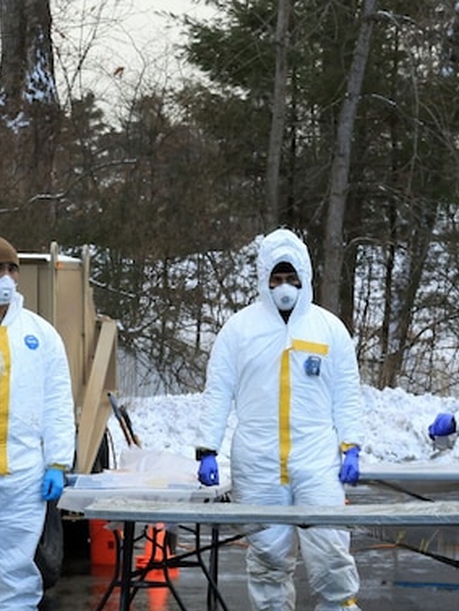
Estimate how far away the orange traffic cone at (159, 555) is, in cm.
1248.4
